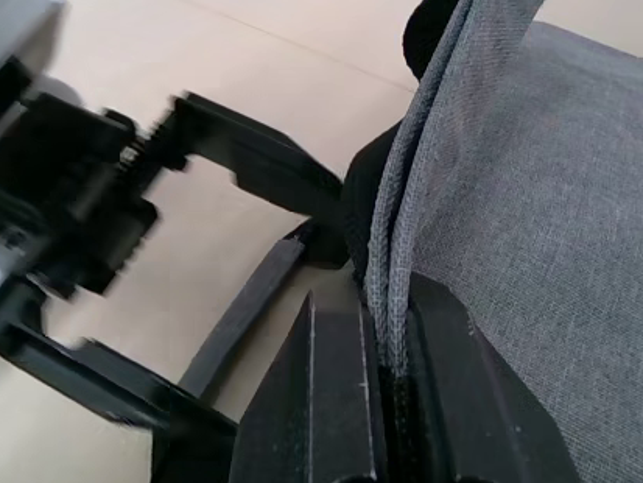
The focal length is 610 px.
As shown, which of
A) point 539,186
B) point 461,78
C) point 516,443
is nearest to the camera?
point 516,443

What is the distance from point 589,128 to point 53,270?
0.505 ft

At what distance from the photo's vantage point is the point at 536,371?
0.10 m

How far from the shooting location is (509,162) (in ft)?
0.43

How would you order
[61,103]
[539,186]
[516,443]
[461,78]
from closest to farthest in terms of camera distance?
[516,443] → [461,78] → [539,186] → [61,103]

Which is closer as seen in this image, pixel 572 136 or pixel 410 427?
pixel 410 427

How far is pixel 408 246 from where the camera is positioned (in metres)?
0.08

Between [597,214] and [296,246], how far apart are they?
179mm

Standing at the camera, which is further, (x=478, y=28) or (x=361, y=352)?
(x=478, y=28)

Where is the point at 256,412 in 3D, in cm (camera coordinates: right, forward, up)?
(-0.7, 6.5, -1.8)

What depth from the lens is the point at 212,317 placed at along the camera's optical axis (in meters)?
0.28

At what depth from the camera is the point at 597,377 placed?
0.335ft

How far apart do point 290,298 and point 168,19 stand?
0.27m

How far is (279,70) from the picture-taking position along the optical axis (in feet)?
1.25

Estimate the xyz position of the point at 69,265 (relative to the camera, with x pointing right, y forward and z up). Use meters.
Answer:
(-0.077, 0.185, -0.008)

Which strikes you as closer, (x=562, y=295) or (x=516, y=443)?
(x=516, y=443)

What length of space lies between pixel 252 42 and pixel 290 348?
366mm

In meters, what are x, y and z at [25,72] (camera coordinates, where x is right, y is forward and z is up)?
(-0.071, 0.145, 0.040)

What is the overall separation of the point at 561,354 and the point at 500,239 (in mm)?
24

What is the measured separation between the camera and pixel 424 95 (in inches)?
3.74

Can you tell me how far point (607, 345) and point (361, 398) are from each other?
6.2cm

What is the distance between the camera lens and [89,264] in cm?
19.1

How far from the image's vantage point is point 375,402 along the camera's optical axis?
0.06 meters
